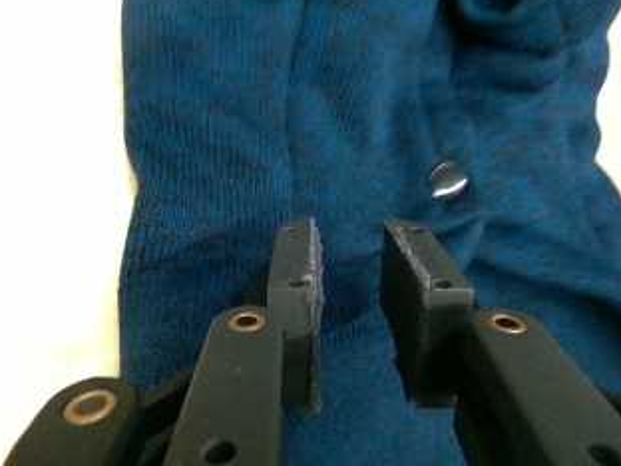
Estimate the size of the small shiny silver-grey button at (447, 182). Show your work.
Physical size: about 1.3 cm
Edges: (438, 164), (454, 196)
Size in pixels = sqrt((454 - 438)^2 + (196 - 164)^2) = 36 px
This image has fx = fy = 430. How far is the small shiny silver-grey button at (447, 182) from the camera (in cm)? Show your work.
Distance = focal length * physical size / size in pixels = 430 * 1.3 / 36 = 15.5 cm
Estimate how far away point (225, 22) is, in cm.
12.2
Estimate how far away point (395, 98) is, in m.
0.16
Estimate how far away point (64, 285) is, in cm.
10.9
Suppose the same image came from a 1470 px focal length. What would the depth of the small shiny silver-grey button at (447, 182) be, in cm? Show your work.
Distance = focal length * physical size / size in pixels = 1470 * 1.3 / 36 = 53.1 cm
